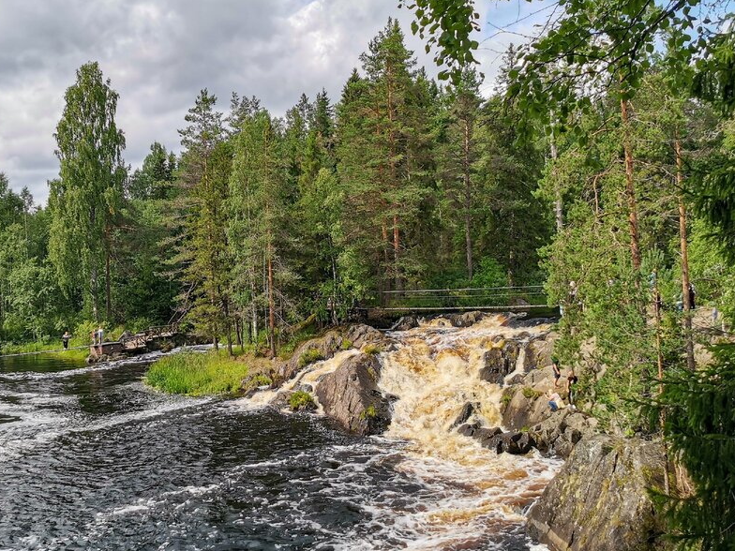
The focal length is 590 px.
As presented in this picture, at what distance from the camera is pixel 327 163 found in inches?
2046

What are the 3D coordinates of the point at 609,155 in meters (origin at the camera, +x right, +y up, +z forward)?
(4.52, 2.28, 11.68)

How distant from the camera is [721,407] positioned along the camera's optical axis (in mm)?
3827

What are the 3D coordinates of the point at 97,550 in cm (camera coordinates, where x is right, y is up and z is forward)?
(-519, -529, 1105)

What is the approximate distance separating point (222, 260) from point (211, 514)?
21.3 m

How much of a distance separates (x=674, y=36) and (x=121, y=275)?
51.6m

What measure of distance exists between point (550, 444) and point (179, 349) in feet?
94.5

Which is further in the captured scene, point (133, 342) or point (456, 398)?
point (133, 342)

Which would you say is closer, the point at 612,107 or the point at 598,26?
the point at 598,26

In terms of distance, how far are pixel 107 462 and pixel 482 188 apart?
30.3 m

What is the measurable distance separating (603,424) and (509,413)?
7093mm

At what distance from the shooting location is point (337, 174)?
38.7 metres

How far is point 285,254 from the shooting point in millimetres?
32108

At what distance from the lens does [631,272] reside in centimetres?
1080

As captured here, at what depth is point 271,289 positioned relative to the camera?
97.1 ft

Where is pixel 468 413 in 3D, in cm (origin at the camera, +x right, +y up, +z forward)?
(308, -431, 1900)

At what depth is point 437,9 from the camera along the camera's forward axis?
14.2 ft

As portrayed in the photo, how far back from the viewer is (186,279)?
3313cm

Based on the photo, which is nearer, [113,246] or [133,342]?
[133,342]

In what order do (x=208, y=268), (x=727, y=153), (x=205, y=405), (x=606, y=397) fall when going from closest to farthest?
1. (x=727, y=153)
2. (x=606, y=397)
3. (x=205, y=405)
4. (x=208, y=268)

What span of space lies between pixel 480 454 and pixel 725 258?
13462 mm

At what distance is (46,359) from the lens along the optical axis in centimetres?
4058

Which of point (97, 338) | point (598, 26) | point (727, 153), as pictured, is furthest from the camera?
point (97, 338)
